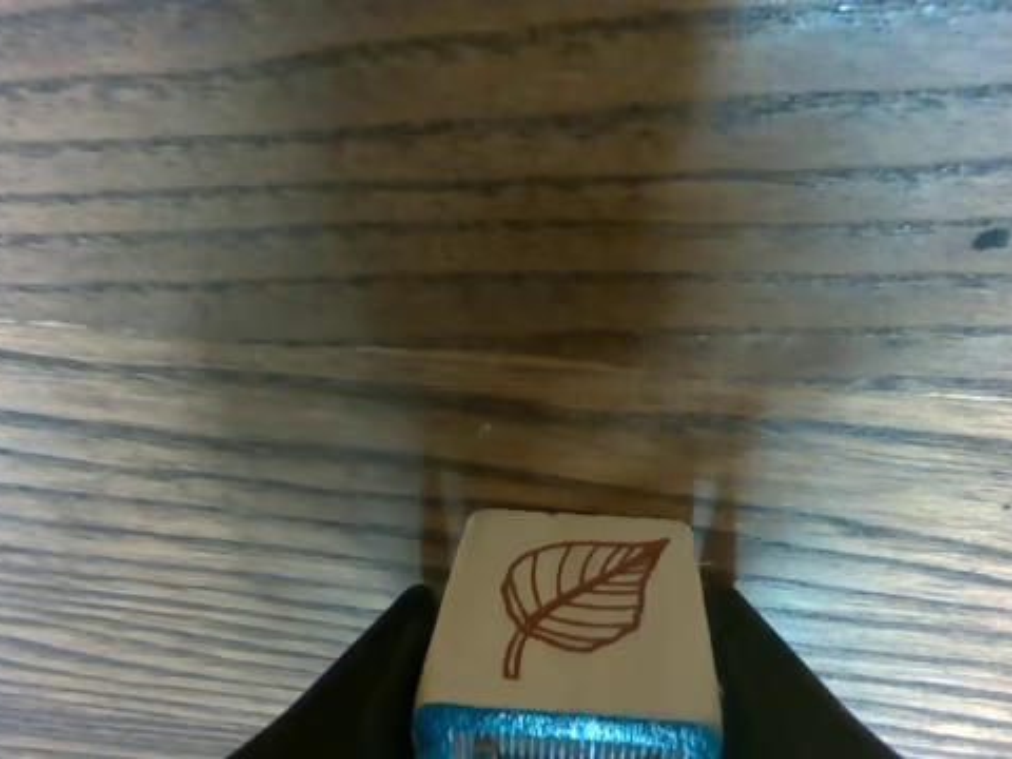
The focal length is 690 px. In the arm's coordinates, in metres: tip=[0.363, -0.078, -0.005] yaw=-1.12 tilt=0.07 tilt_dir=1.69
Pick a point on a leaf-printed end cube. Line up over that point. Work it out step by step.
Leaf-printed end cube: at (570, 654)
Spot straight below the gripper: (556, 604)
Gap right in the picture ~ 0.003 m
Gap up in the picture ~ 0.015 m, ignoring height (the point only appears below the landing spot because of the viewpoint)
Picture right, in the arm's axes = (cos(yaw), sin(yaw)) = (cos(-1.12), sin(-1.12)) = (0.436, -0.900)
Picture up, in the arm's axes = (-sin(yaw), cos(yaw)) = (0.900, 0.436)
Move = gap right * picture right + gap up * picture up = 0.003 * (0.436, -0.900) + 0.015 * (0.900, 0.436) = (0.015, 0.004) m
Goal = tip + move = (0.363, -0.078) + (0.015, 0.004) = (0.378, -0.074) m
Distance to move = sqrt(0.015**2 + 0.004**2) = 0.016 m
Lined up already (within 0.02 m)? 0.016 < 0.02, so yes
